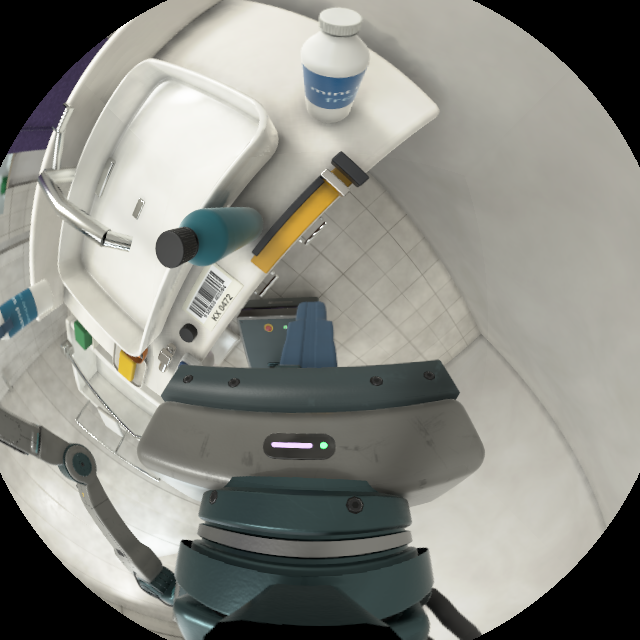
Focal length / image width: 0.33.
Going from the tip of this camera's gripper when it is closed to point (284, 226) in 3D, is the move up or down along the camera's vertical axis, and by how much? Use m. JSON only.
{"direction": "up", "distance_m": 0.134}

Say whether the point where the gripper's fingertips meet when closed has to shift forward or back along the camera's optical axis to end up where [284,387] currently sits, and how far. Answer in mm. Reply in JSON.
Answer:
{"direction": "back", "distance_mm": 95}

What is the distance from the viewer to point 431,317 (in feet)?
4.509

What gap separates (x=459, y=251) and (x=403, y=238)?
38.5 centimetres

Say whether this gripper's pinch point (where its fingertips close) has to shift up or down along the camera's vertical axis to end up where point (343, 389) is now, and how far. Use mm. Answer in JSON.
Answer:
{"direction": "down", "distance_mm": 28}

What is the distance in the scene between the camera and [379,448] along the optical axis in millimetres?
47

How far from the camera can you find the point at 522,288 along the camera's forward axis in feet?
1.564

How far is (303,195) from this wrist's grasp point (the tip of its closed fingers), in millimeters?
201

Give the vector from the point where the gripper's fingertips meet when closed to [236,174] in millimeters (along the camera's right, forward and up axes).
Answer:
(-97, 43, 174)

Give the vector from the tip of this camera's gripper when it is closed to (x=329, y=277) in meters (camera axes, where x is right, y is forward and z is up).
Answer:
(0.061, 1.070, 0.243)

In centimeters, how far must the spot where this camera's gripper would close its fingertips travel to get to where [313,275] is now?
109.3

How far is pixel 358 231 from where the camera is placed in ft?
3.613

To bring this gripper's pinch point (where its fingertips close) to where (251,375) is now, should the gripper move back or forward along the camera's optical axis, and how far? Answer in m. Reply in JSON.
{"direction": "back", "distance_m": 0.090}

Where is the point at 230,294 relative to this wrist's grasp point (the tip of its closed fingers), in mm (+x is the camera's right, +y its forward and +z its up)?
(-153, 191, 40)

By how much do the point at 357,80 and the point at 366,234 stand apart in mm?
1046

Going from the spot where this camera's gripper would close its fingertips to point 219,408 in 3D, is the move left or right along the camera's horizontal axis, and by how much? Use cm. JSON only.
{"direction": "left", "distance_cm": 2.8}

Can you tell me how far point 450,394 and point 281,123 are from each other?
0.372 metres

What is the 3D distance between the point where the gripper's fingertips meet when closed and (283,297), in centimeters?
115.5

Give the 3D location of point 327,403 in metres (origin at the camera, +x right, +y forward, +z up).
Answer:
(0.002, 0.063, -0.026)

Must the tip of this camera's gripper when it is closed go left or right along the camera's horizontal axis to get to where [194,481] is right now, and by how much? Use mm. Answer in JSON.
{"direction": "left", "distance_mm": 28}
